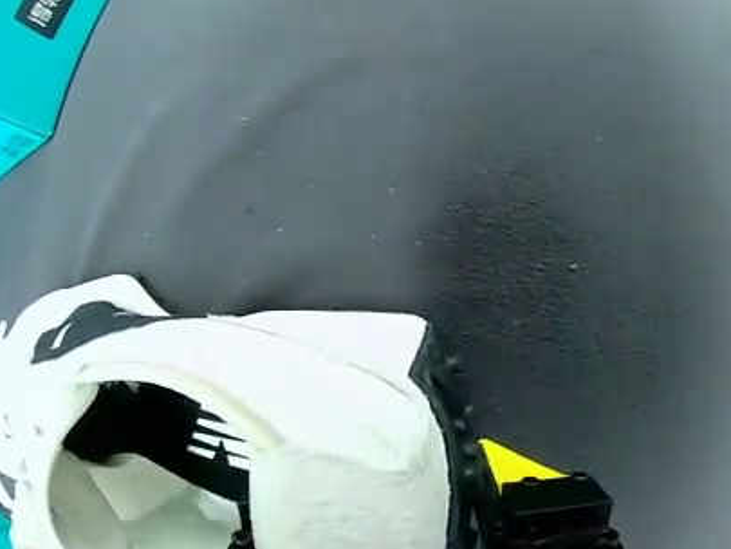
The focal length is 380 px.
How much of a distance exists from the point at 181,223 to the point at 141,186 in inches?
1.73

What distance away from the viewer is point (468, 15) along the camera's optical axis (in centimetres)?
15.2

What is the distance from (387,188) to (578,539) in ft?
0.446

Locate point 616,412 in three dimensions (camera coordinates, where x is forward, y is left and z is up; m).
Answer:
(0.123, -0.100, -0.056)

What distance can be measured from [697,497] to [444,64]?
24.1 cm

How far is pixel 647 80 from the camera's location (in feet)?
0.422

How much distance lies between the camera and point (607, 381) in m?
0.125

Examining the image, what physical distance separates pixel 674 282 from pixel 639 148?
6.1 cm

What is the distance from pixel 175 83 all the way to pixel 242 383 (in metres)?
0.200

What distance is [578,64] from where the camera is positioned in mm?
137

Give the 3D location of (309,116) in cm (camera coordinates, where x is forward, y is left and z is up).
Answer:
(16.4, 2.7, 7.2)

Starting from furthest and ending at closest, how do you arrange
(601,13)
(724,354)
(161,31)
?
(161,31) → (601,13) → (724,354)

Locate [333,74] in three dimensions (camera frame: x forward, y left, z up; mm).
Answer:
(164, 18, 94)

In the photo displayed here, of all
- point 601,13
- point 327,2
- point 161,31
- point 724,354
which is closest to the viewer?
point 724,354

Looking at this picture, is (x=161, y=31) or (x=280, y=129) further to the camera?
(x=161, y=31)

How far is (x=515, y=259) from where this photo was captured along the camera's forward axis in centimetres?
13.8

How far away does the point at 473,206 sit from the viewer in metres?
0.144

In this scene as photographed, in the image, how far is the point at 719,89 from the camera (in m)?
0.117

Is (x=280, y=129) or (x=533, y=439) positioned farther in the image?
(x=280, y=129)

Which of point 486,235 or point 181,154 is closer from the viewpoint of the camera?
point 486,235

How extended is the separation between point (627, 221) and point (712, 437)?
0.112m

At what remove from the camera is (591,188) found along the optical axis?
13.3 cm

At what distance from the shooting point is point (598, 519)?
5.7 cm
